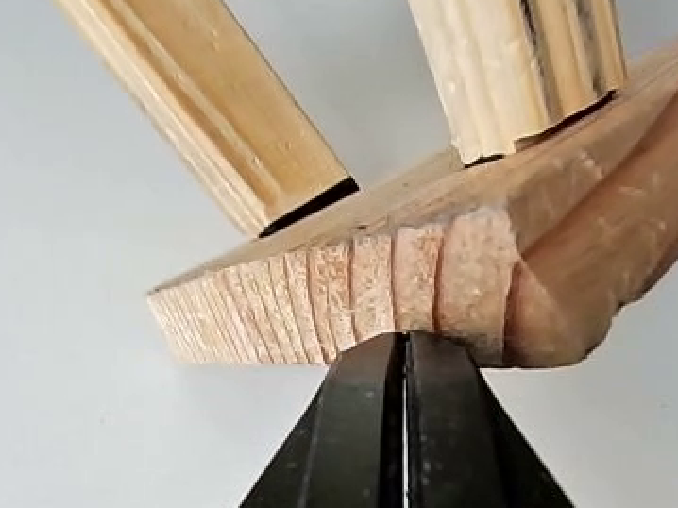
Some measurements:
Query: Checking: how far is the seat board near (599, 201) from the surface at (355, 439)?
(A) 5.4cm (B) 11.9cm
Result: (A) 5.4cm
Query: From where this photo was taken, how far away is the seat board near (599, 201)?
(A) 5.2cm (B) 8.9cm
Result: (B) 8.9cm
Query: If I'm looking through this camera, how far away is the surface at (355, 439)?
(A) 4.0cm (B) 6.8cm
Result: (B) 6.8cm
Query: the depth at the surface at (584, 218)?
(A) 13.9cm (B) 5.4cm (C) 22.4cm (D) 8.6cm
Result: (D) 8.6cm
Query: Can you tell if the surface at (561, 301) is more than 12cm away from the camera?
(A) Yes (B) No
Result: (B) No
